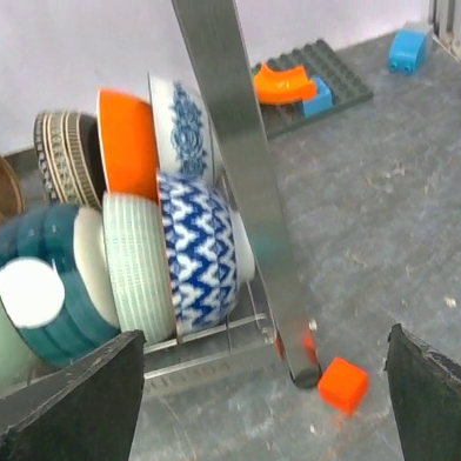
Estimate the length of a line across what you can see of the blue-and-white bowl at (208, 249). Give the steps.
Physical size: about 9.1 cm
Opposite edges: (199, 180), (218, 322)
Size in the image = sqrt((218 - 199)^2 + (322 - 180)^2) = 143 px
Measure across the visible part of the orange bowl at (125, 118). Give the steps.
Physical size: about 3.9 cm
Opposite edges: (101, 148), (155, 142)
Size in the image = sqrt((155 - 101)^2 + (148 - 142)^2) = 54 px
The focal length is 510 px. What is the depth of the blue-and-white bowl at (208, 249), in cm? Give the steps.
Depth = focal length * physical size / size in the image = 510 * 9.1 / 143 = 32.5 cm
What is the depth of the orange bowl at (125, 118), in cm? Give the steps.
Depth = focal length * physical size / size in the image = 510 * 3.9 / 54 = 36.8 cm
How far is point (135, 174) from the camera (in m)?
0.38
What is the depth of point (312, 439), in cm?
35.1
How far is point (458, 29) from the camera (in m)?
0.61
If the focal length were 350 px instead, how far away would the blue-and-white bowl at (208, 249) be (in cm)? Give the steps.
Depth = focal length * physical size / size in the image = 350 * 9.1 / 143 = 22.3 cm
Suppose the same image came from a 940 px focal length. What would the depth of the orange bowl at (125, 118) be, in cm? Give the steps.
Depth = focal length * physical size / size in the image = 940 * 3.9 / 54 = 67.9 cm
